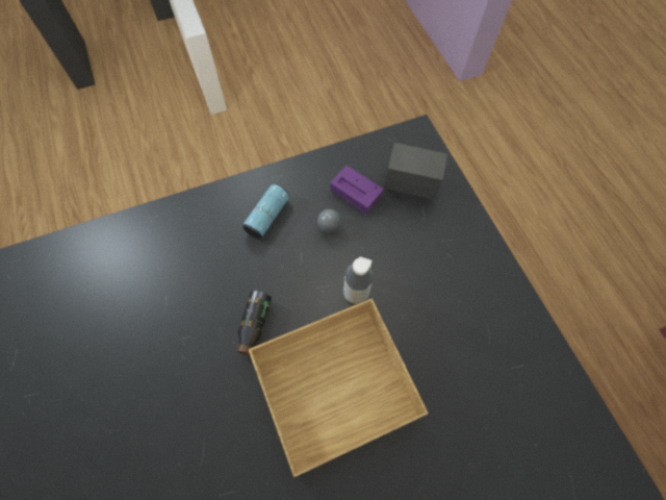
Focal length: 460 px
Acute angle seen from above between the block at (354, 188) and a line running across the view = 38°
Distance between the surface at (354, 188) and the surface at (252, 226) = 0.273 m
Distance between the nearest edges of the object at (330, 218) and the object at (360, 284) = 0.129 m
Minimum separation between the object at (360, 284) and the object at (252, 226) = 0.230 m
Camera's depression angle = 65°
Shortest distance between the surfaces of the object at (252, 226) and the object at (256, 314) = 0.140 m
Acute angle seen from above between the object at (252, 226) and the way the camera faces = 27°
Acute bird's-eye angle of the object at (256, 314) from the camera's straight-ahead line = 10°
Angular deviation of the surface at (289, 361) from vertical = 90°
